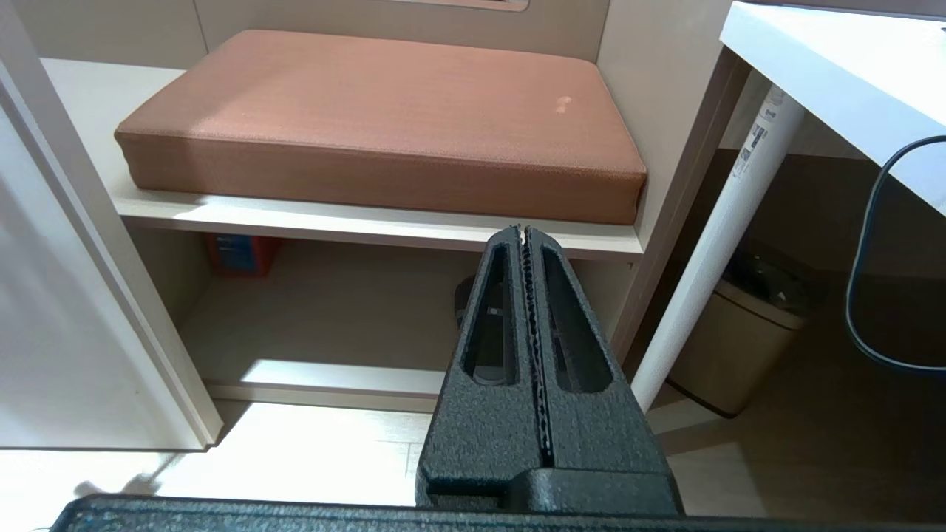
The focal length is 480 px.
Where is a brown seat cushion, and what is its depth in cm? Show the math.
Position in the image: (310, 117)
Edges: (142, 104), (632, 141)
Size in pixels = sqrt((632 - 142)^2 + (141 - 104)^2) = 491 px
Actual size ≈ 65.9 cm
Distance = focal length * actual size / size in pixels = 480 * 65.9 / 491 = 64.4 cm
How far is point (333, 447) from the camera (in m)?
0.827
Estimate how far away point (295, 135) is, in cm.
59.6
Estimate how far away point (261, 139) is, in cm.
59.1
